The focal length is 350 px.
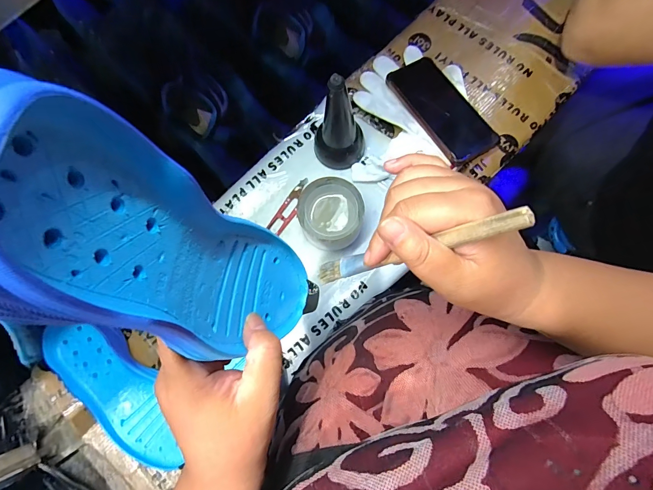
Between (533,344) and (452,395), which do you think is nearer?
(452,395)

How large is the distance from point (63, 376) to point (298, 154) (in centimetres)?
39.9

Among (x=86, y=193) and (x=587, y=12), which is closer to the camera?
(x=86, y=193)

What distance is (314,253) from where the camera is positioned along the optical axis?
47.2cm

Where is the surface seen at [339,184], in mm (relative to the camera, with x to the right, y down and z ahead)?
(16, -76, 437)

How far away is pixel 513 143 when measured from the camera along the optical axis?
49.9 cm

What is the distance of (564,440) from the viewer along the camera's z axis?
0.163 m

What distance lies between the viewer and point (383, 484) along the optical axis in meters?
0.173

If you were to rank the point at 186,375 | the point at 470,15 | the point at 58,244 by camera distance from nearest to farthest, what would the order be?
1. the point at 58,244
2. the point at 186,375
3. the point at 470,15

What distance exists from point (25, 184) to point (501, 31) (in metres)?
0.640

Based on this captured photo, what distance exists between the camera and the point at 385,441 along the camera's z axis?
200 millimetres

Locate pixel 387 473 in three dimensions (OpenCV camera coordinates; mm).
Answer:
(31, 115, 176)

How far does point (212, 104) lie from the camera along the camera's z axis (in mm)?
530

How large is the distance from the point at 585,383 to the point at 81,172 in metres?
0.259

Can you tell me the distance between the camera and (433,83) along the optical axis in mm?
512

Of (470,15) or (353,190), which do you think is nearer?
(353,190)

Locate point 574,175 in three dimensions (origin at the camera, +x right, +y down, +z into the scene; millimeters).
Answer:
(435, -122, 613)

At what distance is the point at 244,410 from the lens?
0.213m

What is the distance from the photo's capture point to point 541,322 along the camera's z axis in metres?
0.228

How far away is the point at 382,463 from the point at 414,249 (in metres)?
0.115

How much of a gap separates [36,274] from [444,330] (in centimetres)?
26.4

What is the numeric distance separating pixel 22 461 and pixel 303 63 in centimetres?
61.7

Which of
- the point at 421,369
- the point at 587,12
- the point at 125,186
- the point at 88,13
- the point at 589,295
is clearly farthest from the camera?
the point at 88,13
